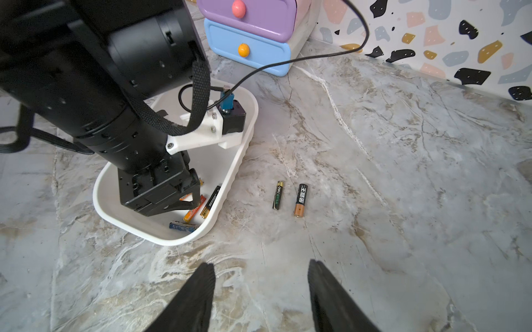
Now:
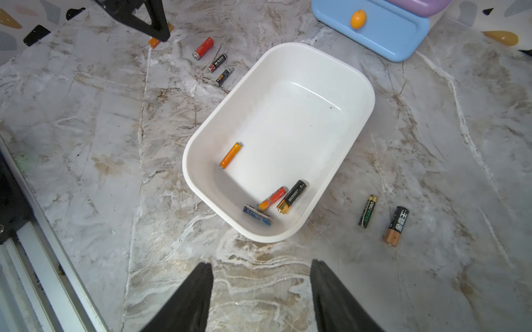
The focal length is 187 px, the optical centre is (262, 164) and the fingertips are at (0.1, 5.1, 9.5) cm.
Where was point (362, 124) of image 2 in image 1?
[252, 126]
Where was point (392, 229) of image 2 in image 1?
[297, 203]
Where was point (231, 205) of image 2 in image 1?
[157, 227]
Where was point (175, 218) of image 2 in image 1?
[101, 258]
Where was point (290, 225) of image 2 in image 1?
[208, 223]
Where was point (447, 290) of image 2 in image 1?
[347, 238]
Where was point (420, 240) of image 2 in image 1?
[321, 206]
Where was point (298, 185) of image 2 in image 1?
[216, 190]
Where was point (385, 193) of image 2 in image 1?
[290, 177]
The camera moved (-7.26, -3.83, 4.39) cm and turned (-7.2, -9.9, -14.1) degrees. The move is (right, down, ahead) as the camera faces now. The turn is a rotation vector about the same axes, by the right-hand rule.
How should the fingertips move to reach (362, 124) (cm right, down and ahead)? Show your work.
In image 1: (252, 126)
Lens distortion: small
Without the rotation = (252, 126) rotated by (7.2, 9.9, 14.1) degrees = (297, 103)
Parallax in x = 297 - 362 = -65 px
Pixels from centre = 297 - 262 = 35 px
Depth = (focal length * move right - pixels from centre * move ahead) / parallax = (187 * (-7.26) - 35 * 4.39) / (-65) = (-1357.62 - 153.65) / (-65) = -1511.27 / (-65) = 23.3 cm
Right of the camera ~ 12.6 cm
Down from the camera ~ -4.7 cm
From the fingertips = (right, down, depth) - fingertips = (12.6, -4.7, 23.3) - (0.1, 5.1, 9.5) = (12.5, -9.8, 13.8) cm
Between the fingers? no
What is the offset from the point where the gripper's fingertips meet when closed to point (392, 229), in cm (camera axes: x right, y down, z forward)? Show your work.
In image 1: (297, 203)
Lens distortion: small
Without the rotation = (297, 203) rotated by (7.2, 9.9, 14.1) degrees = (322, 192)
Parallax in x = 322 - 392 = -70 px
Pixels from centre = 322 - 262 = 60 px
Depth = (focal length * move right - pixels from centre * move ahead) / parallax = (187 * (-7.26) - 60 * 4.39) / (-70) = (-1357.62 - 263.4) / (-70) = -1621.02 / (-70) = 23.2 cm
Right of the camera ~ 16.2 cm
Down from the camera ~ 7.5 cm
From the fingertips = (right, down, depth) - fingertips = (16.2, 7.5, 23.2) - (0.1, 5.1, 9.5) = (16.1, 2.4, 13.7) cm
Between the fingers? no
